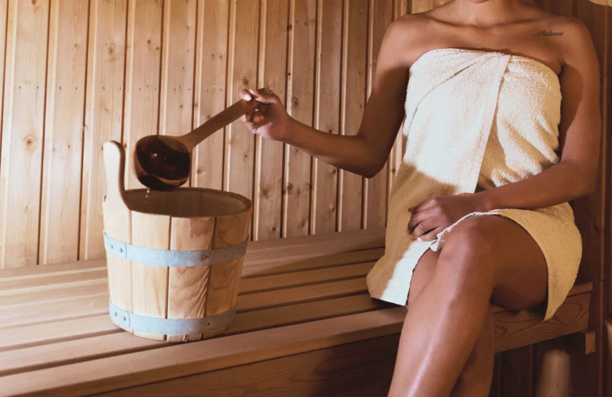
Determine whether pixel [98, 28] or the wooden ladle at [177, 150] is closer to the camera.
wooden ladle at [177, 150]
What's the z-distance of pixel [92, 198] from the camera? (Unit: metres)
2.17
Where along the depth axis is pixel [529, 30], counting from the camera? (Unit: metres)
1.81
